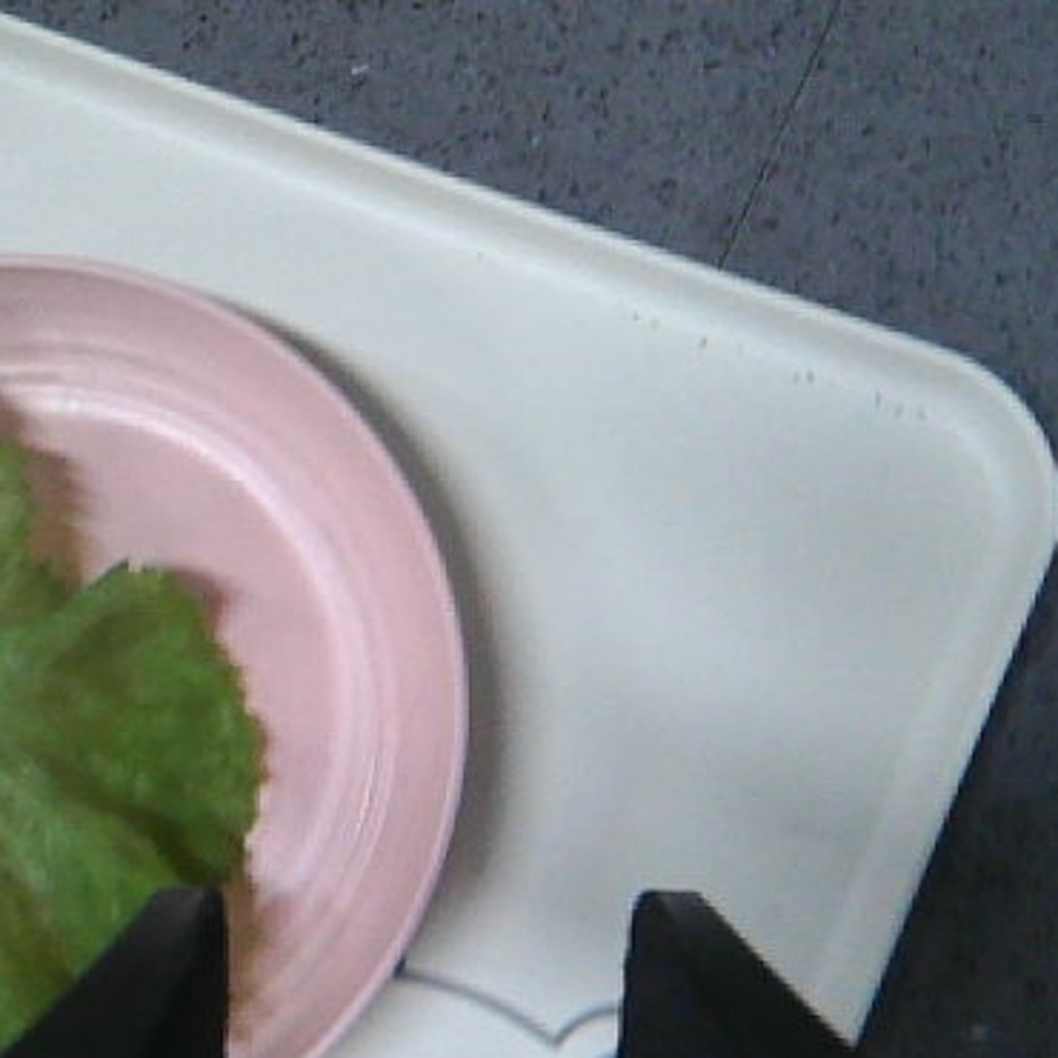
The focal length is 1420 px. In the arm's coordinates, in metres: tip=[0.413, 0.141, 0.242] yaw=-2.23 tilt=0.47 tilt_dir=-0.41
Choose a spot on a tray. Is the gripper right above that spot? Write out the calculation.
Tray: pixel (747, 521)
Going straight down, the gripper lands at: (512, 858)
Error right in the image ≈ 0.048 m
Error up in the image ≈ 0.073 m
Image right, in the arm's axes = (cos(yaw), sin(yaw)) = (cos(-2.23), sin(-2.23)) = (-0.612, -0.790)
Image up, in the arm's axes = (-sin(yaw), cos(yaw)) = (0.790, -0.612)
Move = error right × image right + error up × image up = 0.048 × (-0.612, -0.790) + 0.073 × (0.790, -0.612) = (0.028, -0.083) m
Target = tip + move = (0.413, 0.141) + (0.028, -0.083) = (0.441, 0.058) m
Distance to move = √(0.028² + (-0.083)²) = 0.088 m
Lined up (within 0.02 m)? 0.088 ≥ 0.02, so no
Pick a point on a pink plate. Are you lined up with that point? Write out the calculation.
Pink plate: pixel (207, 458)
Going straight down, the gripper lands at: (512, 858)
Error right in the image ≈ -0.069 m
Error up in the image ≈ 0.087 m
Image right, in the arm's axes = (cos(yaw), sin(yaw)) = (cos(-2.23), sin(-2.23)) = (-0.612, -0.790)
Image up, in the arm's axes = (-sin(yaw), cos(yaw)) = (0.790, -0.612)
Move = error right × image right + error up × image up = -0.069 × (-0.612, -0.790) + 0.087 × (0.790, -0.612) = (0.111, 0.001) m
Target = tip + move = (0.413, 0.141) + (0.111, 0.001) = (0.524, 0.142) m
Distance to move = √(0.111² + 0.001²) = 0.111 m
Lined up (within 0.02 m)? 0.111 ≥ 0.02, so no
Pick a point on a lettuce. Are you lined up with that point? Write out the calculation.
Lettuce: pixel (15, 750)
Going straight down, the gripper lands at: (512, 858)
Error right in the image ≈ -0.100 m
Error up in the image ≈ 0.021 m
Image right, in the arm's axes = (cos(yaw), sin(yaw)) = (cos(-2.23), sin(-2.23)) = (-0.612, -0.790)
Image up, in the arm's axes = (-sin(yaw), cos(yaw)) = (0.790, -0.612)
Move = error right × image right + error up × image up = -0.100 × (-0.612, -0.790) + 0.021 × (0.790, -0.612) = (0.078, 0.066) m
Target = tip + move = (0.413, 0.141) + (0.078, 0.066) = (0.491, 0.207) m
Distance to move = √(0.078² + 0.066²) = 0.102 m
Lined up (within 0.02 m)? 0.102 ≥ 0.02, so no
